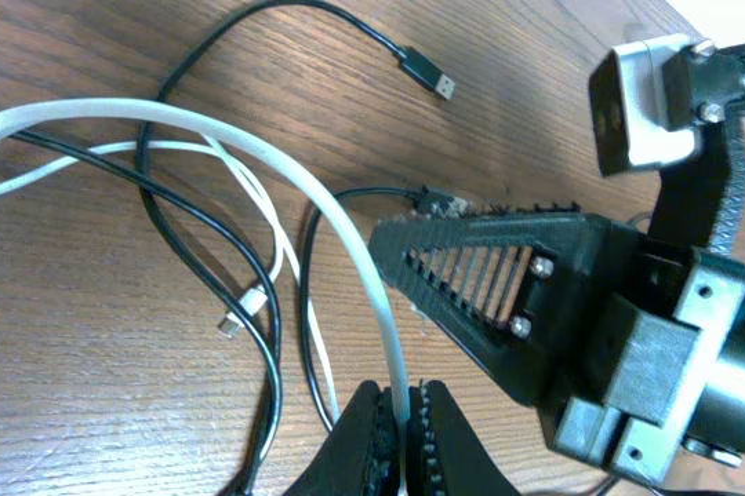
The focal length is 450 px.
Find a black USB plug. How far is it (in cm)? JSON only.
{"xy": [417, 66], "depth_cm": 27.6}
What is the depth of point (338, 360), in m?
0.231
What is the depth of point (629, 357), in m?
0.114
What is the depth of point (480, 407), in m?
0.285
